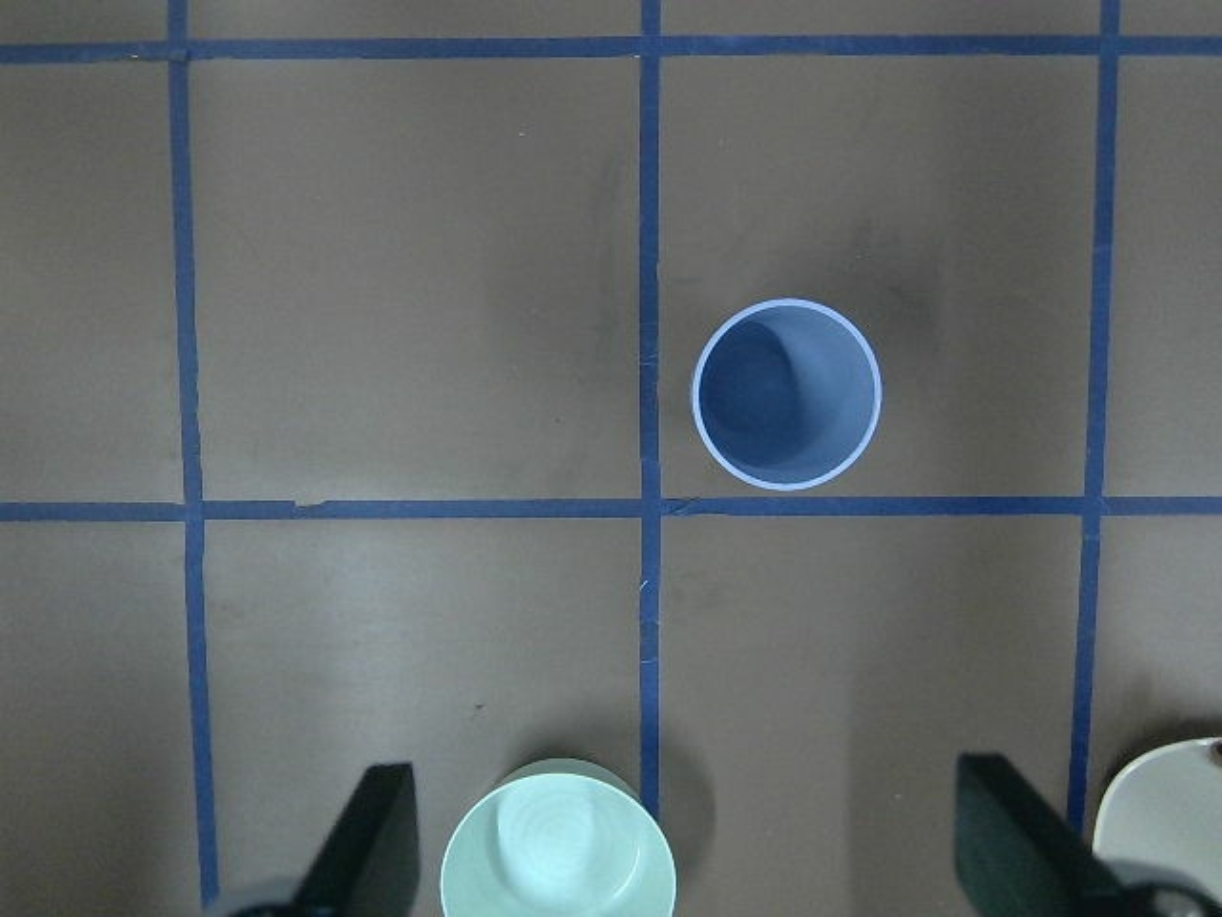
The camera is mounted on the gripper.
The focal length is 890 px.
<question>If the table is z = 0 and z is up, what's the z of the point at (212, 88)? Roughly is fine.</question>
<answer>0 cm.</answer>
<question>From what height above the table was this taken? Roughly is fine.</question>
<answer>47 cm.</answer>
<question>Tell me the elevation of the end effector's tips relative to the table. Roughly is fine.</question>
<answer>32 cm.</answer>
